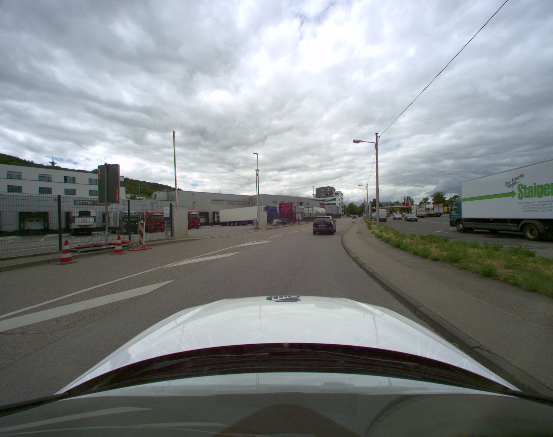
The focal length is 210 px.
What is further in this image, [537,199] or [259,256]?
[537,199]

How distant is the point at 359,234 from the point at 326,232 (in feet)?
10.0

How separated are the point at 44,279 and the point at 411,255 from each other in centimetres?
1021

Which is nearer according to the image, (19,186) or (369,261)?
(369,261)

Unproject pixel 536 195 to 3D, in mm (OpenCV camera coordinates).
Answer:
(12102, -1029, 9759)

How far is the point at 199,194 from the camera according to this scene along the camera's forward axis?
199 ft

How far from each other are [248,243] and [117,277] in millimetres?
7081

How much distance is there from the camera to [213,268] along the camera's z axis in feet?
20.5

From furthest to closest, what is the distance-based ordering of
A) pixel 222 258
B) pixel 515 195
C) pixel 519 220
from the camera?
pixel 519 220, pixel 515 195, pixel 222 258

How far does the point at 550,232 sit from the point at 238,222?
4451cm

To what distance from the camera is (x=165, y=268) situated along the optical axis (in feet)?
20.3

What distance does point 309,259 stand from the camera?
732 cm

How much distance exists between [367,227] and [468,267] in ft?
60.6

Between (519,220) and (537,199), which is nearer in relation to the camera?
(537,199)

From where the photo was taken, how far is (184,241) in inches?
491

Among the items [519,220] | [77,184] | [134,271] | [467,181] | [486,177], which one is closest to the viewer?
[134,271]

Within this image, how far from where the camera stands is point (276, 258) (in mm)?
7597

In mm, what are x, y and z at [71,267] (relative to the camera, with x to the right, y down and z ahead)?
(-6272, 1489, 6220)

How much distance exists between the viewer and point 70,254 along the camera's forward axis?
660 centimetres

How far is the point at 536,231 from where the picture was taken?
32.6 ft

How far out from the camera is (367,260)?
6.58 meters

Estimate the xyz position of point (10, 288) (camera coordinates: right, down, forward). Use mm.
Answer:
(-5639, 1469, 4321)

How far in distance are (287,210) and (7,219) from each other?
48.2 meters
